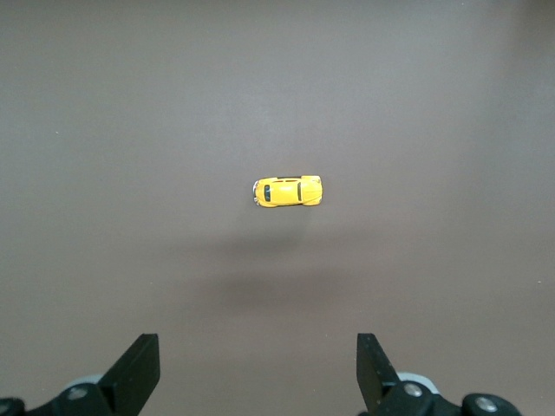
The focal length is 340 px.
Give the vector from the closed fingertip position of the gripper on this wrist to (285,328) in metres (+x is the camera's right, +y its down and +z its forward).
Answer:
(0.020, 0.139, 0.416)

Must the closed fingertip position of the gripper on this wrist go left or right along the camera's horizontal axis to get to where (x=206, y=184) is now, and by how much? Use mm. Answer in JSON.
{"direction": "left", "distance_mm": 108}

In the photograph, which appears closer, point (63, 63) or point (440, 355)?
point (63, 63)

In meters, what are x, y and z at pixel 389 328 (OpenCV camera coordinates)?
(0.192, 0.205, 0.586)

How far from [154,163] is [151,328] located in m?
0.282

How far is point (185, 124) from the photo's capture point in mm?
531

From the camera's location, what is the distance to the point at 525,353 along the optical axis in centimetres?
59.9

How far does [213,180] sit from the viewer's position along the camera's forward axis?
1.786ft

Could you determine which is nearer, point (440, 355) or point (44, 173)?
point (44, 173)

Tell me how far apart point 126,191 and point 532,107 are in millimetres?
675

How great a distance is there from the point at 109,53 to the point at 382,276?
0.567 metres

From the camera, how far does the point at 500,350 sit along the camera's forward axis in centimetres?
59.7

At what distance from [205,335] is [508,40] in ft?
2.270

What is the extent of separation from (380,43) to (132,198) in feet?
1.524

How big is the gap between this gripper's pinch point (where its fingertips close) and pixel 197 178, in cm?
41.5

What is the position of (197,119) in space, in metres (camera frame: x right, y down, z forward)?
(-0.131, -0.146, 0.530)

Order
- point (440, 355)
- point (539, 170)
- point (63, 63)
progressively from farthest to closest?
1. point (440, 355)
2. point (539, 170)
3. point (63, 63)

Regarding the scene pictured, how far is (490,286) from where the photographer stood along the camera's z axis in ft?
1.905

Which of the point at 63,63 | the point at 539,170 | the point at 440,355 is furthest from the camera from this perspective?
the point at 440,355

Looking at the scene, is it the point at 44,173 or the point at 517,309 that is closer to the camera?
the point at 44,173

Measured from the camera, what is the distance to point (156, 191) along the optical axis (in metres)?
0.543

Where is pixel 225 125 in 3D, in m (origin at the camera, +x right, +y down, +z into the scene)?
(-0.087, -0.137, 0.533)

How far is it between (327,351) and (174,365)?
0.268 m

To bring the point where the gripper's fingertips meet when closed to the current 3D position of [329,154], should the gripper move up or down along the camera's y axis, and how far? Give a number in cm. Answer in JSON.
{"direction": "up", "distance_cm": 15.5}

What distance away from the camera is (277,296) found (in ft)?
1.879

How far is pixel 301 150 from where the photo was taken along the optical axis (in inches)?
21.33

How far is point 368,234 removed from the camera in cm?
56.3
